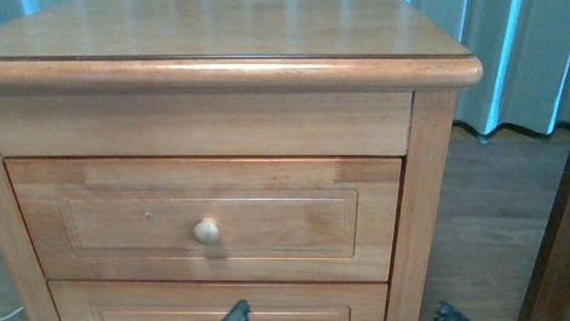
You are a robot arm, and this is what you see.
From where this photo was taken, how far away is the drawer @ [294, 221] in centimeters? No need to be exact.
Answer:
49
Estimate the actual length of the drawer @ [294, 221]. (in centimeters) No need to be exact.
Answer:
38
